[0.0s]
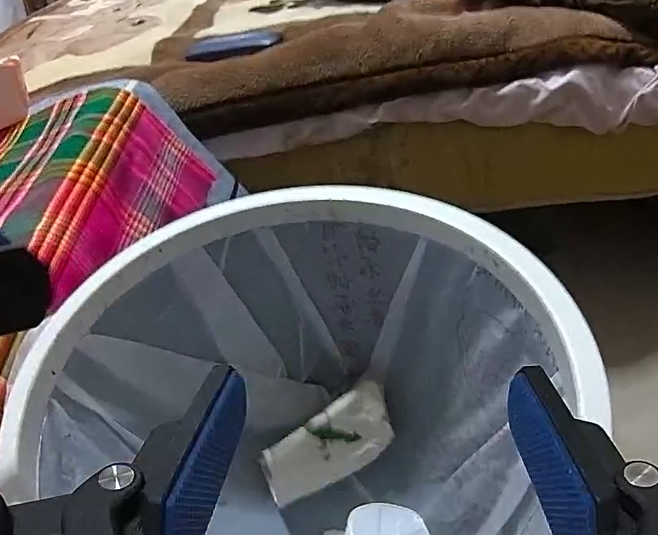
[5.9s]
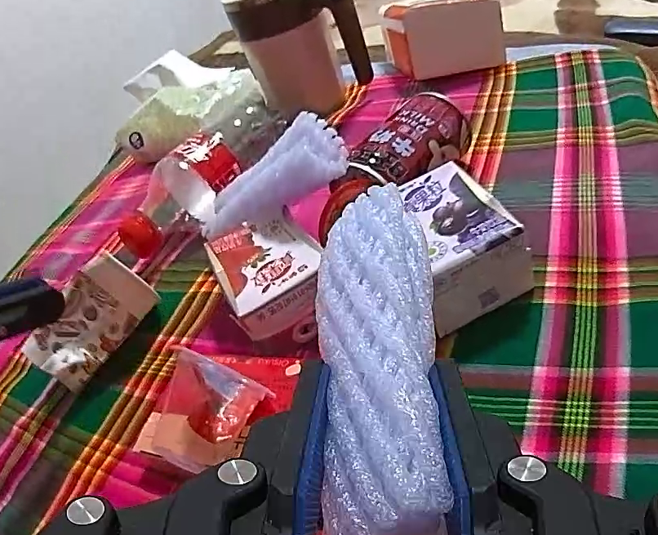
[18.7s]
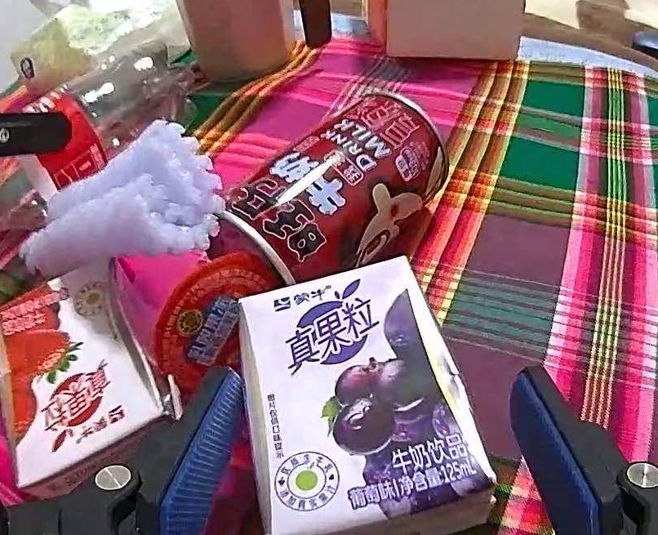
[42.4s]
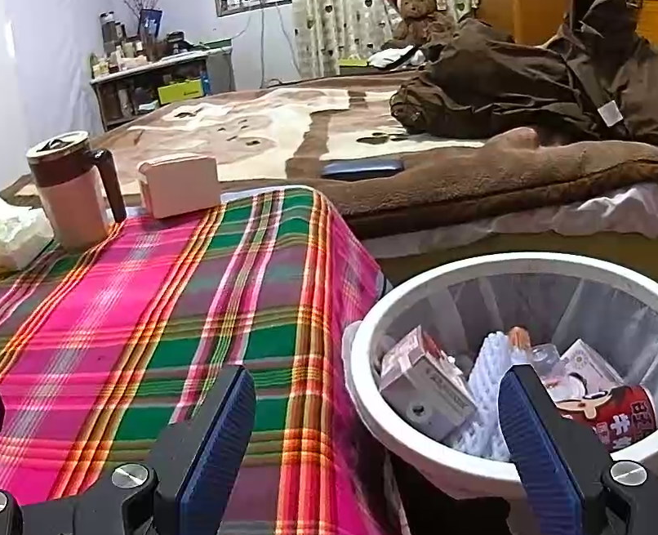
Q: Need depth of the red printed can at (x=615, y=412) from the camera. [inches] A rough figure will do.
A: 10 inches
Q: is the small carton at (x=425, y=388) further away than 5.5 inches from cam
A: Yes
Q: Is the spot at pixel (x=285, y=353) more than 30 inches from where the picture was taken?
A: No
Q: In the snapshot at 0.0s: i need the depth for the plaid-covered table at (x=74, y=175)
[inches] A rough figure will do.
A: 13 inches
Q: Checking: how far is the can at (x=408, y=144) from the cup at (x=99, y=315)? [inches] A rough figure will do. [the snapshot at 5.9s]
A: 8 inches
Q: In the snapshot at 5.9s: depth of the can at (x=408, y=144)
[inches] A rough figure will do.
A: 10 inches
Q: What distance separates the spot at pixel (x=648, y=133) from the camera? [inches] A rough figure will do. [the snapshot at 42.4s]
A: 28 inches
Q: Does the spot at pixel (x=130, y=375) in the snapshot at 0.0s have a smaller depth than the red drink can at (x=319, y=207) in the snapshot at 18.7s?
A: No
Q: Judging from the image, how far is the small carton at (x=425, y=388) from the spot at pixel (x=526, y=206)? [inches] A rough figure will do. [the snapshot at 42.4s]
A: 21 inches
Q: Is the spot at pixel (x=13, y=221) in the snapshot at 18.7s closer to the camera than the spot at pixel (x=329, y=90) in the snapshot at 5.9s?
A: Yes
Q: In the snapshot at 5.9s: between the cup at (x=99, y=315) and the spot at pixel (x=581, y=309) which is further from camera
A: The cup at (x=99, y=315)
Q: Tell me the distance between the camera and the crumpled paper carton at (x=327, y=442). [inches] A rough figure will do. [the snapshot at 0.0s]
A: 11 inches
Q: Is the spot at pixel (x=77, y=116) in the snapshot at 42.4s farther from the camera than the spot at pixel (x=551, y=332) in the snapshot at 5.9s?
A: Yes
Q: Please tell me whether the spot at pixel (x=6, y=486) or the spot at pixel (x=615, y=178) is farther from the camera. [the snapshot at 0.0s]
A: The spot at pixel (x=615, y=178)
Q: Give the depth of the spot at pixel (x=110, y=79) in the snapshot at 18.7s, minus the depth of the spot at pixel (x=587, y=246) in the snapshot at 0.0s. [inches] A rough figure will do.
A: -26 inches
